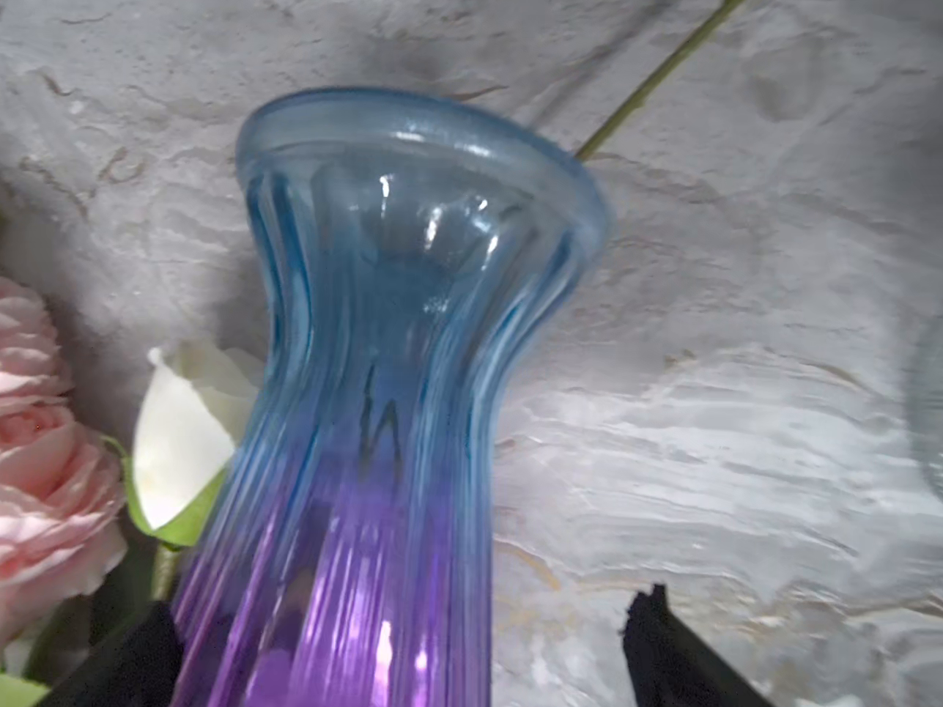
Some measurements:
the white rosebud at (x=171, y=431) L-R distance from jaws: Left by 65 mm
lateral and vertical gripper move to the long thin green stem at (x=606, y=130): Right by 83 mm, then up by 72 mm
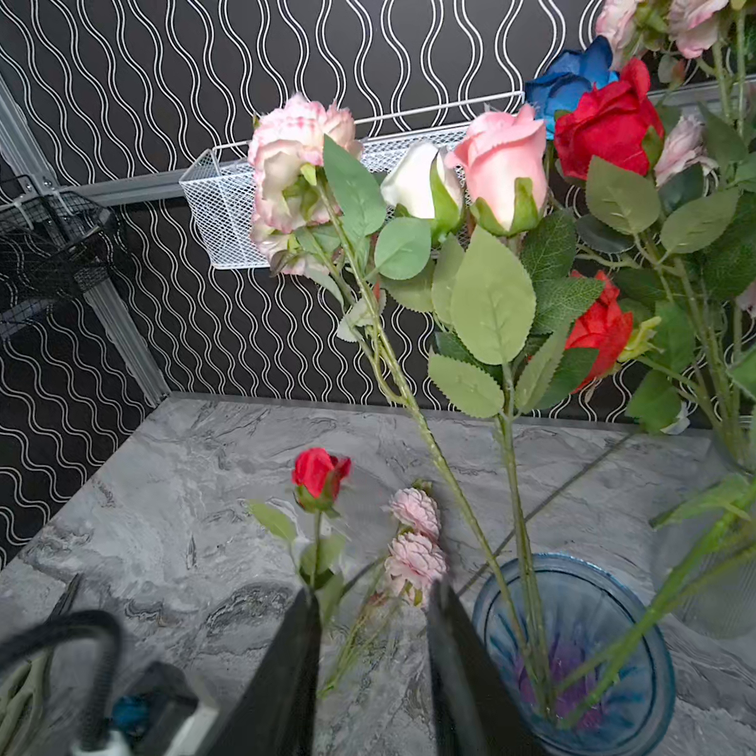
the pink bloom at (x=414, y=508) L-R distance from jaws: Right by 55 mm
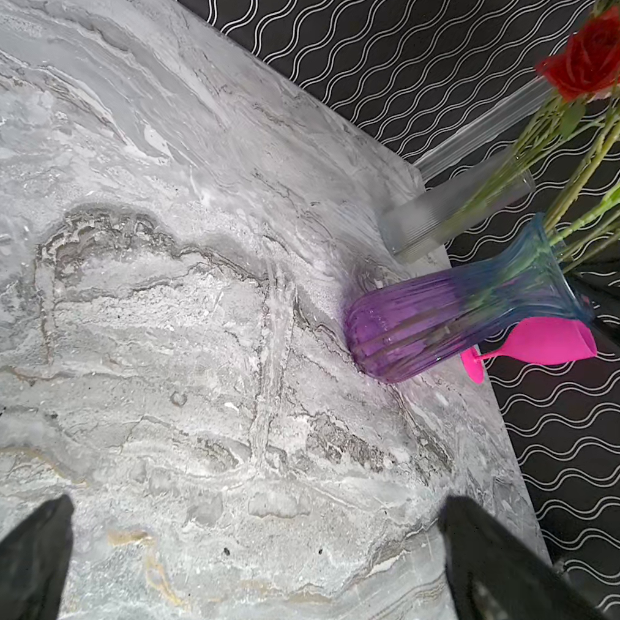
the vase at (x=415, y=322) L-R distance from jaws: Right by 170 mm
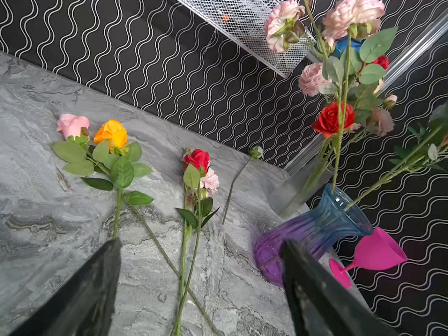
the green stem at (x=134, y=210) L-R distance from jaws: Left by 124 mm
